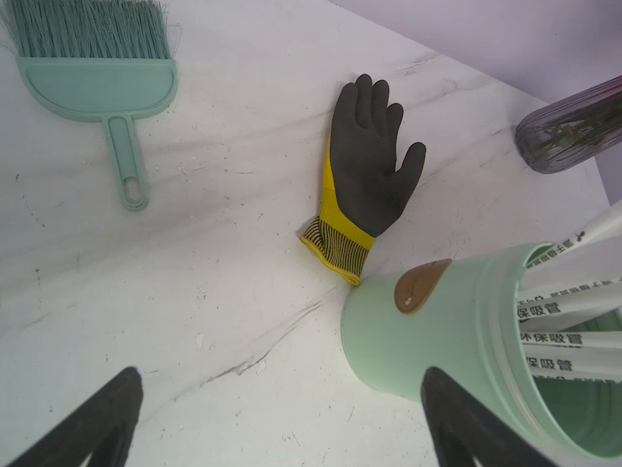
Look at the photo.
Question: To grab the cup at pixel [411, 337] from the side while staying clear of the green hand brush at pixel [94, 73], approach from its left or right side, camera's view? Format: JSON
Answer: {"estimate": "right"}

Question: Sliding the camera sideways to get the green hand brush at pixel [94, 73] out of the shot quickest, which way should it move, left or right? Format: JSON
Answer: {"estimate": "right"}

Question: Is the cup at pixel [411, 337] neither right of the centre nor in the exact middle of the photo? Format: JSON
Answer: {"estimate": "no"}

